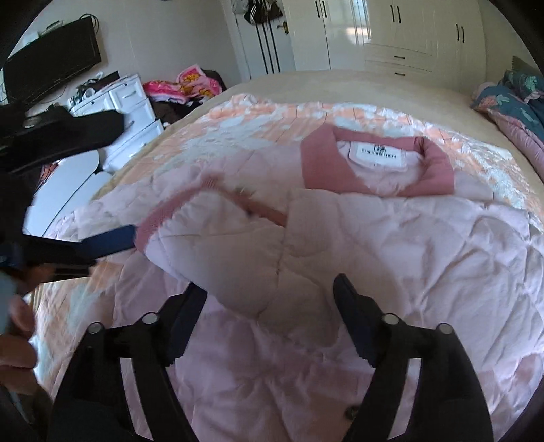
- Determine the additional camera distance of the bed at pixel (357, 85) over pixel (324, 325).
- 0.588 m
